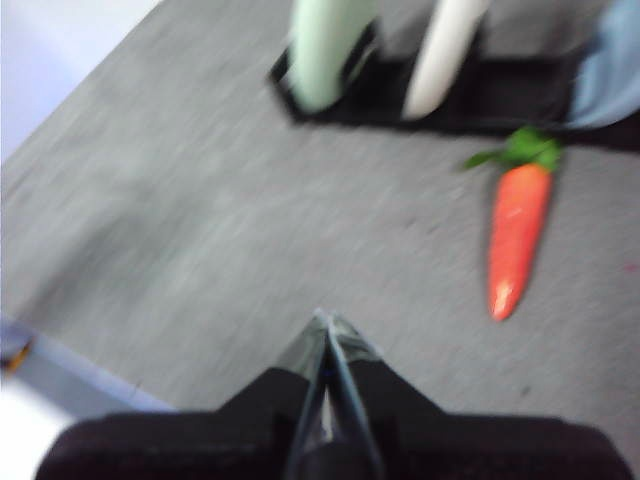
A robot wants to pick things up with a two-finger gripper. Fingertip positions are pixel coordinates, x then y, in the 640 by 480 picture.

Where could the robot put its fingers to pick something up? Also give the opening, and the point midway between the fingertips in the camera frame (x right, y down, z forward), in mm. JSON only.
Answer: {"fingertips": [[481, 228], [560, 217]], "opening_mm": 65, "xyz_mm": [168, -14, 397]}

